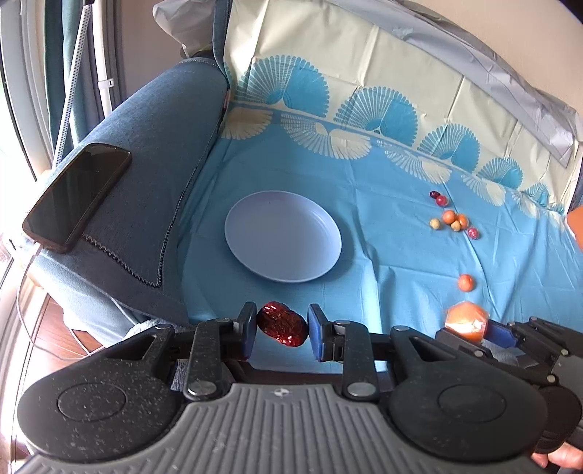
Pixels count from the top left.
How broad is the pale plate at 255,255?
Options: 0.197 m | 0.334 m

0.197 m

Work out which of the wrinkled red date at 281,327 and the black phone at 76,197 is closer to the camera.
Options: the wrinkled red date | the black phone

the wrinkled red date

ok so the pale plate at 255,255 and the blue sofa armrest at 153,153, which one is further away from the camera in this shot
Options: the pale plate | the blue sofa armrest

the pale plate

